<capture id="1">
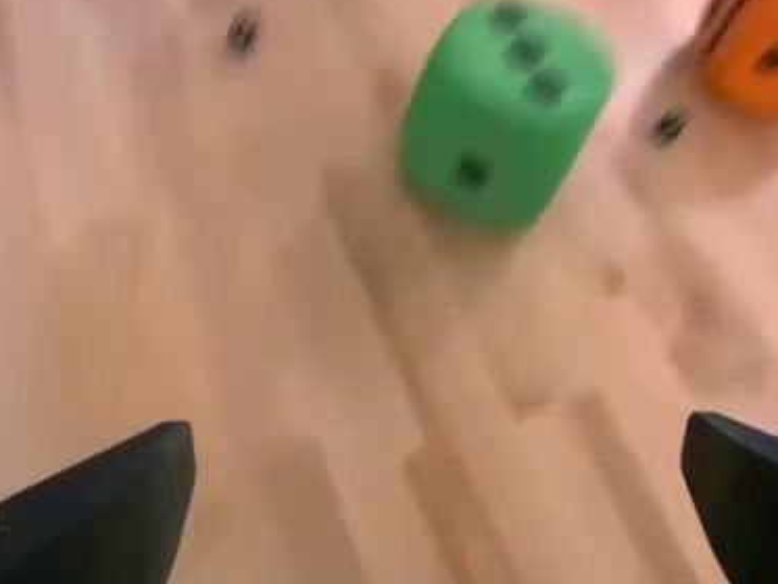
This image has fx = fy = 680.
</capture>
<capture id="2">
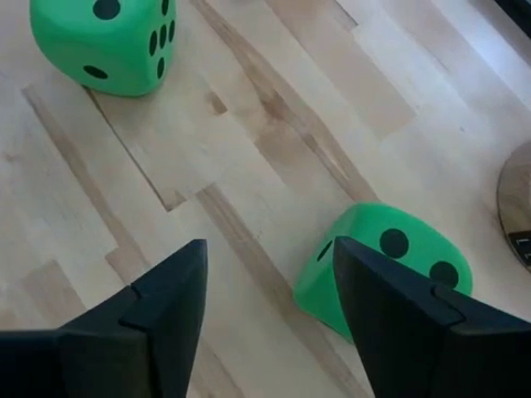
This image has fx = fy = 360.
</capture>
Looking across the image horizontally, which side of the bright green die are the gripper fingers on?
right

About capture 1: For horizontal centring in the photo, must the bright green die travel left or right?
left

